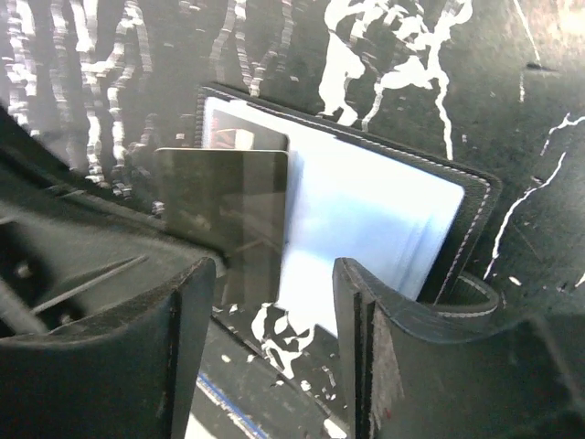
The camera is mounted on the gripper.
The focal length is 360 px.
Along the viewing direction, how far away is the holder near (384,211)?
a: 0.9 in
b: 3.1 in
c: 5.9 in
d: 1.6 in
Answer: c: 5.9 in
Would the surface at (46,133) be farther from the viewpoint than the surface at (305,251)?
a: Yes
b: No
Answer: a: Yes
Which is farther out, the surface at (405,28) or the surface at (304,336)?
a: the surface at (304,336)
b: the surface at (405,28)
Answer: a: the surface at (304,336)
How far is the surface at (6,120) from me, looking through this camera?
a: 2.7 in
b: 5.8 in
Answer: b: 5.8 in
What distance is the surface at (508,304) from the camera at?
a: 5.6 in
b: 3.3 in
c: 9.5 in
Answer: a: 5.6 in
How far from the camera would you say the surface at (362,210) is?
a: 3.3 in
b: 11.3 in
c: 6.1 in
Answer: c: 6.1 in
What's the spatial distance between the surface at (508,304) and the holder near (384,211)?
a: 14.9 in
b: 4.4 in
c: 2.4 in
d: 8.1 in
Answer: c: 2.4 in
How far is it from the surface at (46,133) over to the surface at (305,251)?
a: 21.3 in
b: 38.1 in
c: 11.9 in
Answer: c: 11.9 in
